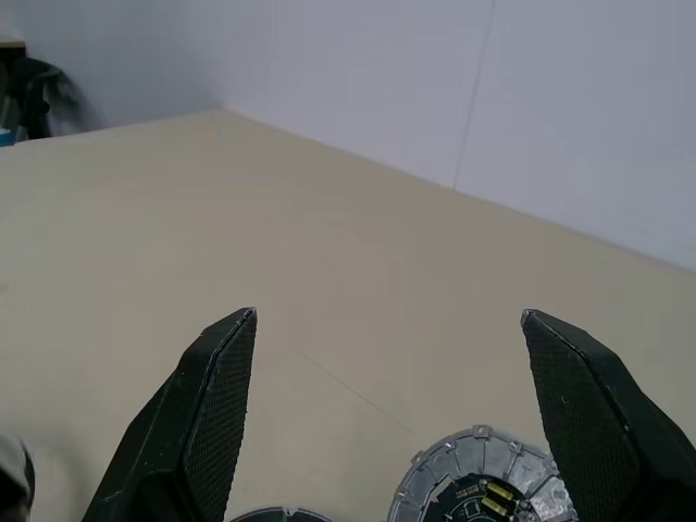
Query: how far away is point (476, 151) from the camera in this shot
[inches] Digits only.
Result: 23.9
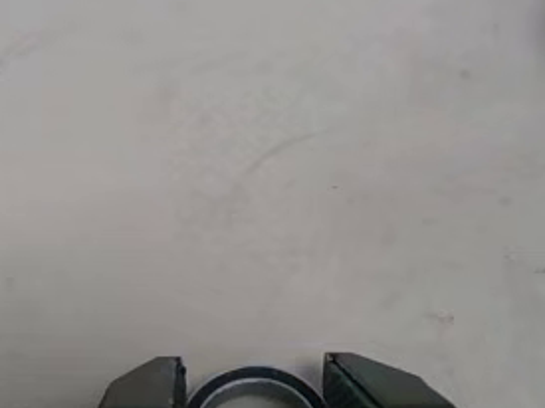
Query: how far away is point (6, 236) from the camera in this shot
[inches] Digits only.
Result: 4.5
